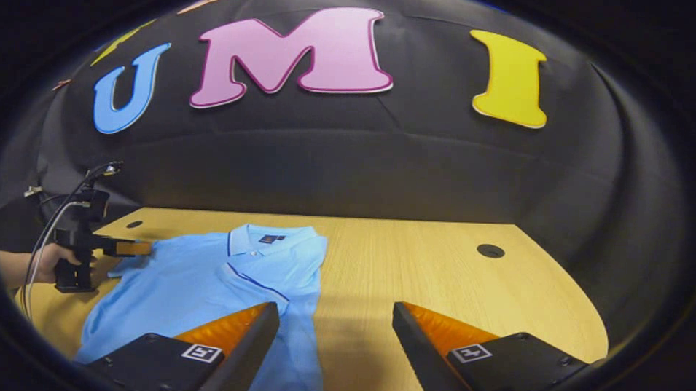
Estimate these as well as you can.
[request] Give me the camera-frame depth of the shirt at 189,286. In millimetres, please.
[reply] 235 millimetres from the camera.
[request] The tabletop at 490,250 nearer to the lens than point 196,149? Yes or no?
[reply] Yes
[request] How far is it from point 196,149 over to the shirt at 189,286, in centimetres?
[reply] The distance is about 36.7 centimetres.
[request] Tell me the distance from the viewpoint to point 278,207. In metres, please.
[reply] That's 0.525 metres.
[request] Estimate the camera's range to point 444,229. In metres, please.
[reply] I'd say 0.465 metres.
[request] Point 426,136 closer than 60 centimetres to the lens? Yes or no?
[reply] Yes
